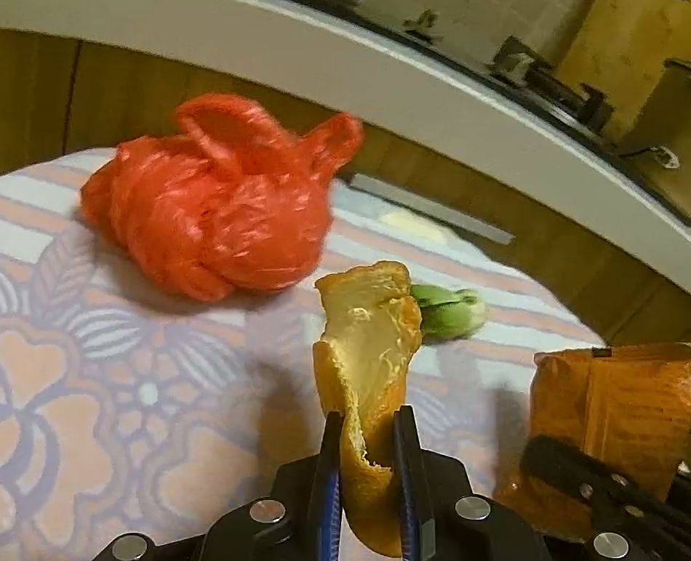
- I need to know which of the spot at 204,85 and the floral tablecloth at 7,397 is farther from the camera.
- The spot at 204,85.
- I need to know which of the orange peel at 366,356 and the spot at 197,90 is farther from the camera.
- The spot at 197,90.
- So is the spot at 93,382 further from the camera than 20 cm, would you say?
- No.
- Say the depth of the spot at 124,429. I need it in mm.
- About 132 mm.
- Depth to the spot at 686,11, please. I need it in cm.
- About 63.7 cm.
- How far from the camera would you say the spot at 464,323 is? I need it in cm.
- About 22.5 cm.
